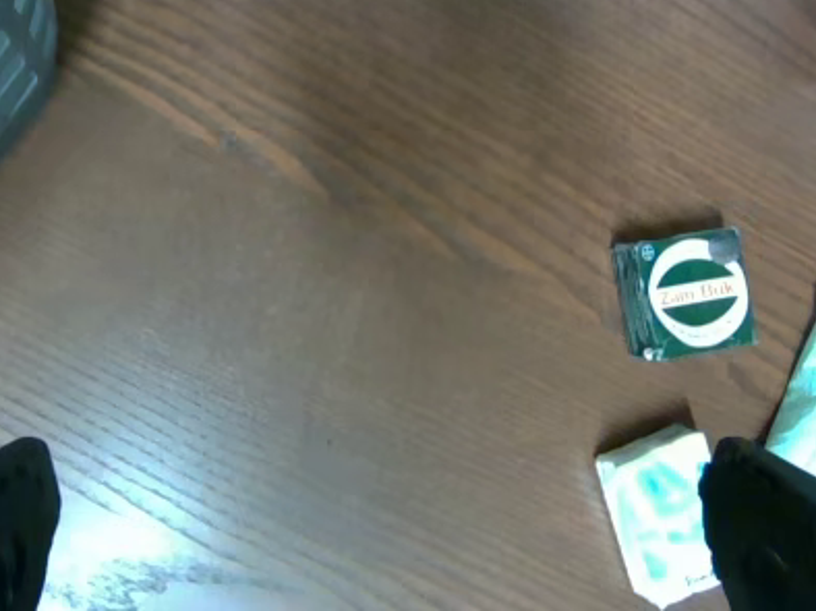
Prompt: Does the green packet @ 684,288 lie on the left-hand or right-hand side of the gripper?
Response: Right, that's it.

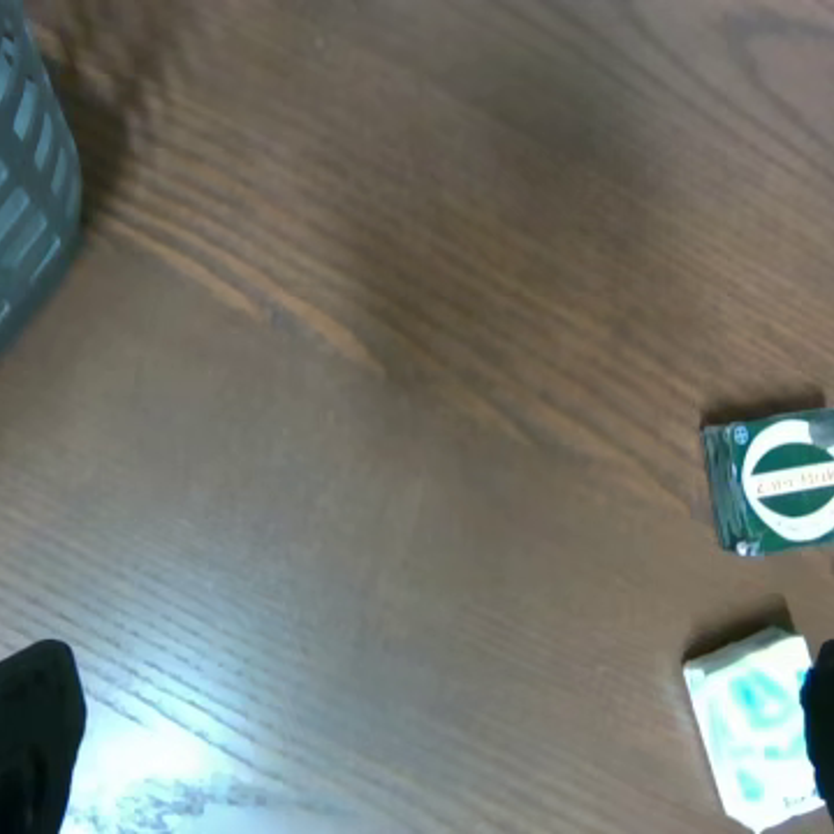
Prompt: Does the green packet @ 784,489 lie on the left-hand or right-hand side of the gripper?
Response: Right, that's it.

